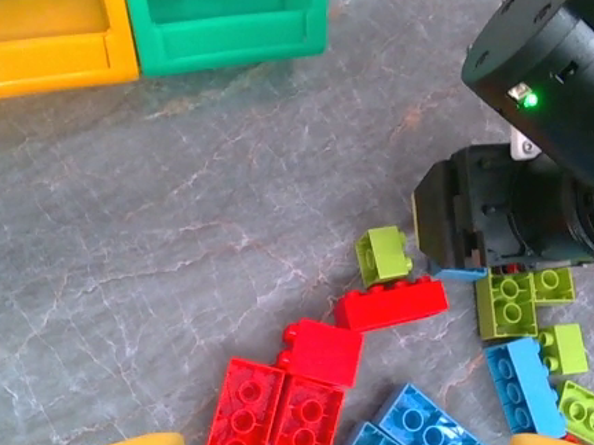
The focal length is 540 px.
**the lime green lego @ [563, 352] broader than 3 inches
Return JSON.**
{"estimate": false}

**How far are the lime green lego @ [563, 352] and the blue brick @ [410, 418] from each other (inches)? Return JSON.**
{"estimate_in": 4}

